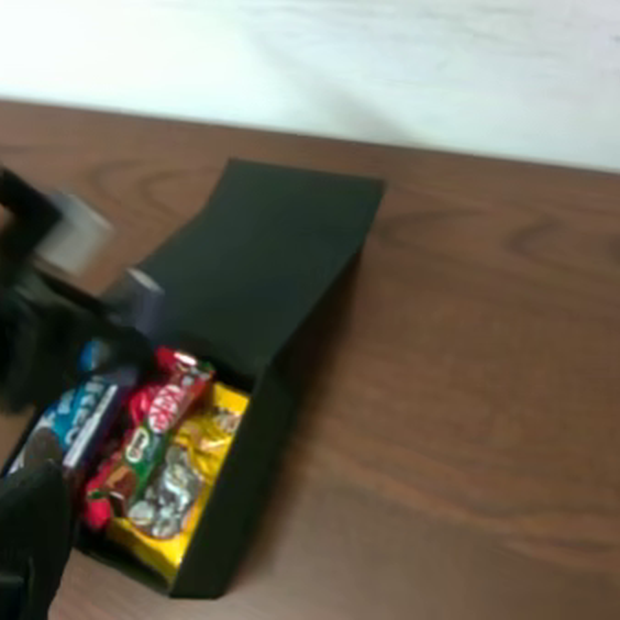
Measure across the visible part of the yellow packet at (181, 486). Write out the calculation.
Physical span ≈ 15.1 cm
Opposite edges: (137, 556), (241, 392)
Span in the image = √((241 − 137)² + (556 − 392)²) = 194 px
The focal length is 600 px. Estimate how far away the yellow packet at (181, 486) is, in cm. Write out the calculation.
Depth = focal length × physical span / span in the image = 600 × 15.1 / 194 = 46.7 cm
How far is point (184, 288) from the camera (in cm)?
55.4
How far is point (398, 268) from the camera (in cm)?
57.8
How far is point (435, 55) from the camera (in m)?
0.547
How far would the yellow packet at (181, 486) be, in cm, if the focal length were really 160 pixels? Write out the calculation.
Depth = focal length × physical span / span in the image = 160 × 15.1 / 194 = 12.5 cm
